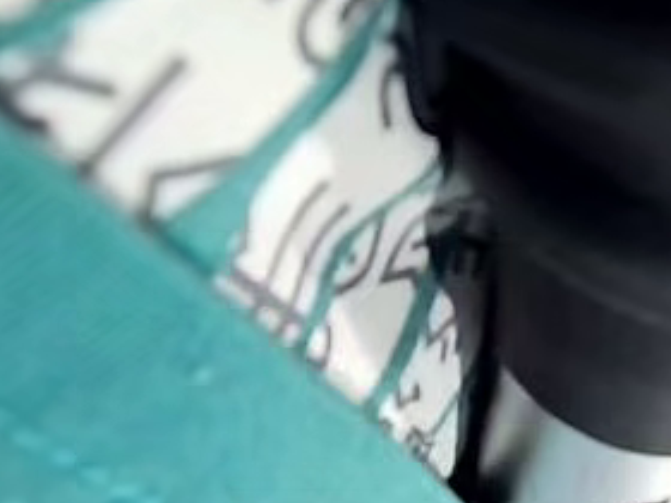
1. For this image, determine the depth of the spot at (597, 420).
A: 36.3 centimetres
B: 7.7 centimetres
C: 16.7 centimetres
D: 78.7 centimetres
B
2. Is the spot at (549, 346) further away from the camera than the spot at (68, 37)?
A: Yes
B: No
A
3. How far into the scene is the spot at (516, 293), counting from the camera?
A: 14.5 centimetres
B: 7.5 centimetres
B
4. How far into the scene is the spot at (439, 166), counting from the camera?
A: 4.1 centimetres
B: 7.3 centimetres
B
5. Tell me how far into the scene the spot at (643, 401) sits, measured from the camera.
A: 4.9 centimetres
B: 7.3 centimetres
B
